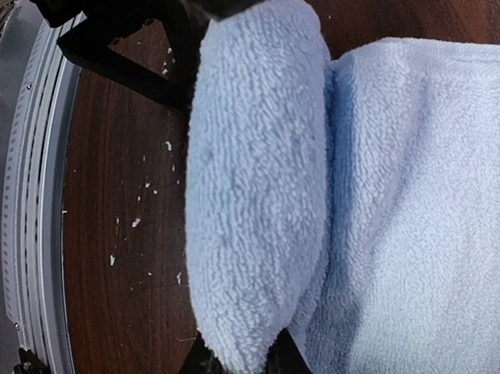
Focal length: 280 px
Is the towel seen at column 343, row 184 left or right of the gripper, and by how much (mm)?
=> Approximately 32mm to the right.
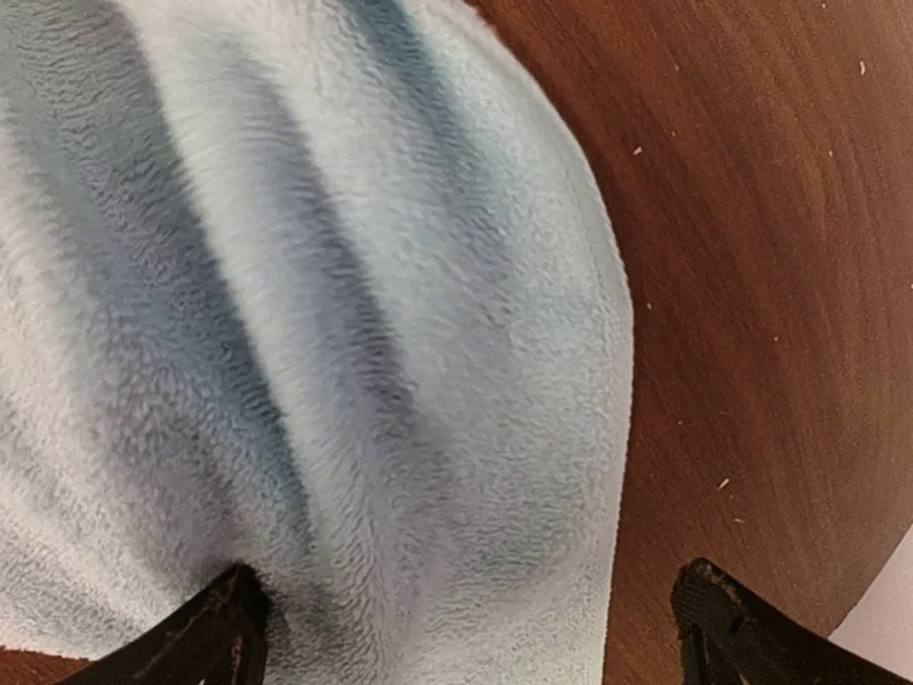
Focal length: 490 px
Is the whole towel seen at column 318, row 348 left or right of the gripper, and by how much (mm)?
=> Approximately 30mm to the left.
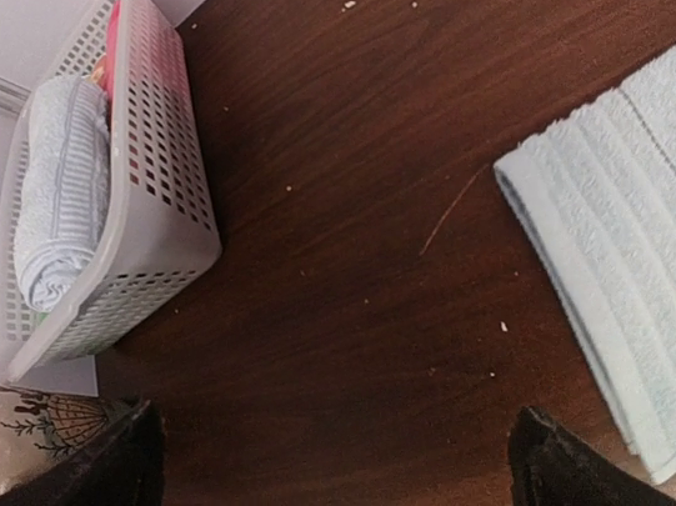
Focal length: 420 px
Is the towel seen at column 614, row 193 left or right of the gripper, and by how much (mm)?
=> Approximately 118mm to the right.
